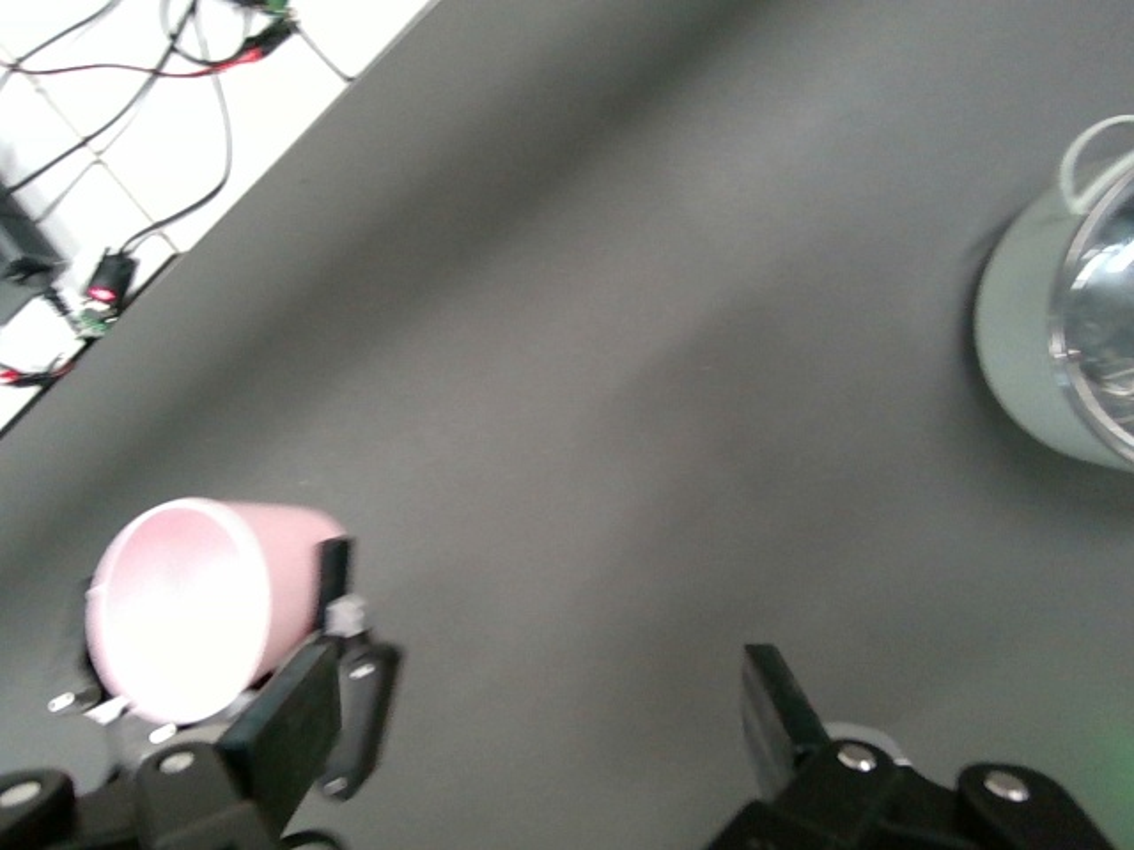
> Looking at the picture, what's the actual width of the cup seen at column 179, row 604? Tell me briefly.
Around 9.0 centimeters across.
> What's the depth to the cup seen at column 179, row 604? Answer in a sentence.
It's roughly 29.3 centimeters from the lens.
